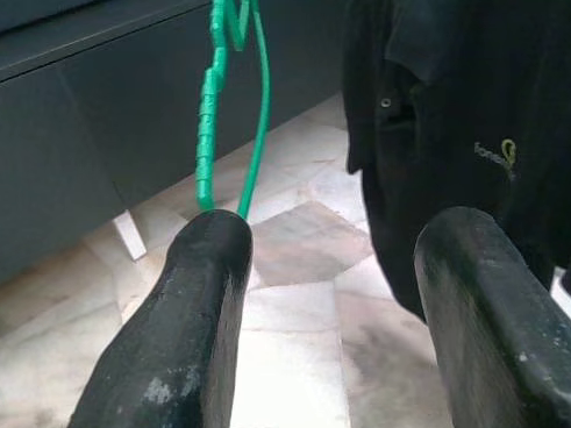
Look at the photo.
> How far off is pixel (443, 258) from whoever took this picture?
A. 25.7cm B. 9.0cm C. 15.2cm
B
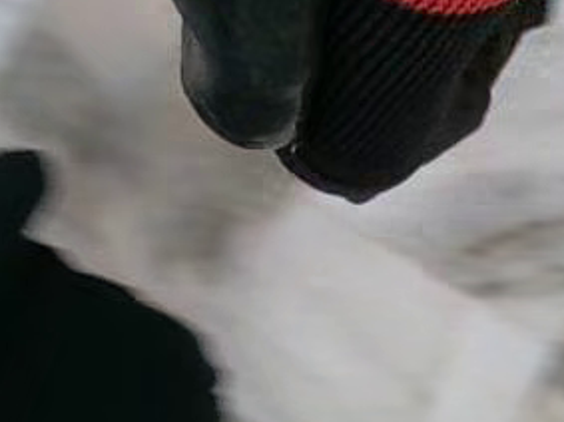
> How far off is pixel (182, 235) from whoever took this picture?
A. 56.6cm B. 82.3cm
B
